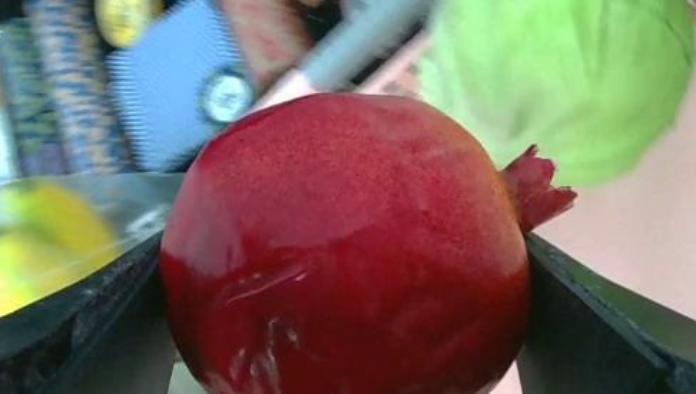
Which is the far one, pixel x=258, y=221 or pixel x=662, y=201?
Pixel x=662, y=201 is the farther one.
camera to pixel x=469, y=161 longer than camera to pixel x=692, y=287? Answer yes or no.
No.
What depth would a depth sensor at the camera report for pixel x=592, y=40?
Pixel x=592, y=40 sits about 0.194 meters away.
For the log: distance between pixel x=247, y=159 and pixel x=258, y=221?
Close to 0.013 meters.
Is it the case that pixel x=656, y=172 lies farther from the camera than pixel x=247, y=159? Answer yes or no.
Yes.
